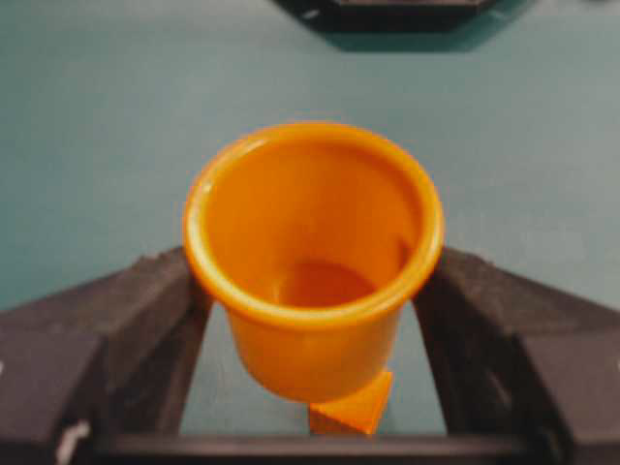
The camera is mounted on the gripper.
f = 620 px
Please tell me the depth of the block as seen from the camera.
About 20.3 centimetres
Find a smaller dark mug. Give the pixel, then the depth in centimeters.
Smaller dark mug not visible
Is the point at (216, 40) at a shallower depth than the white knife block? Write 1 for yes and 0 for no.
White knife block not visible
